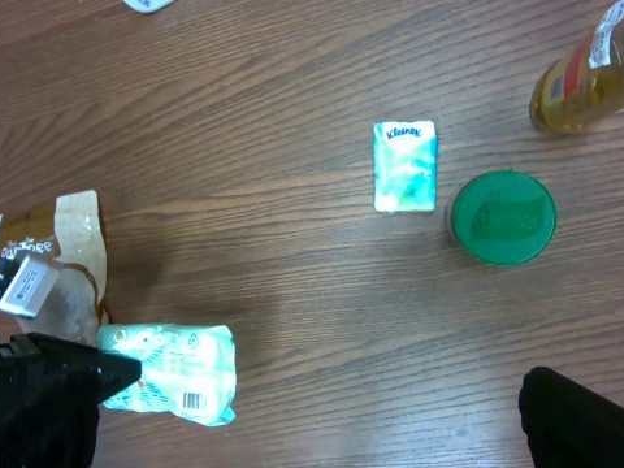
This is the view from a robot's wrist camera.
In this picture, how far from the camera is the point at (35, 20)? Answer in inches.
18.0 in.
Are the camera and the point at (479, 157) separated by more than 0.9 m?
No.
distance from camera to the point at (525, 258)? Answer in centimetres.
27.8 cm.
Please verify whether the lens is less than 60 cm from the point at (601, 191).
Yes.
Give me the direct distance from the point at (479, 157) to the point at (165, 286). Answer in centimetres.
32.9 cm.
